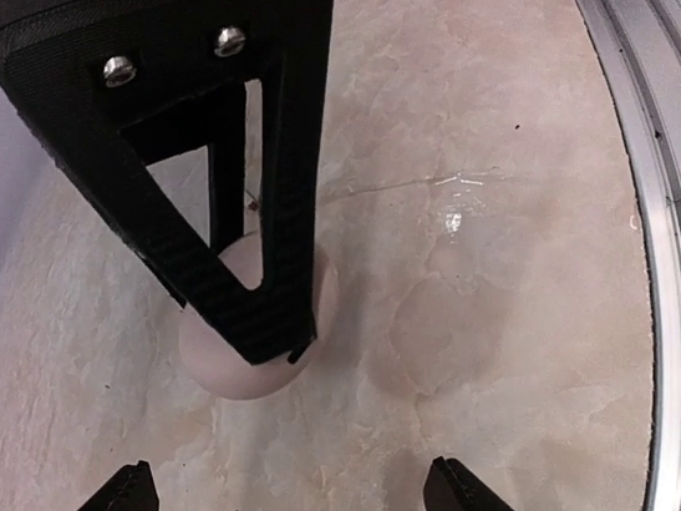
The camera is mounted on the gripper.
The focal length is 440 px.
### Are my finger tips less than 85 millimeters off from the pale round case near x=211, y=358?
Yes

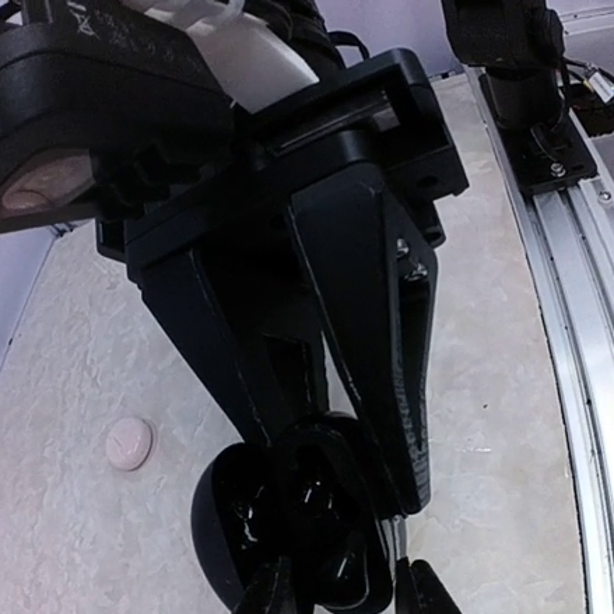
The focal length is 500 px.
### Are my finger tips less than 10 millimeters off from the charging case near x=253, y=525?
No

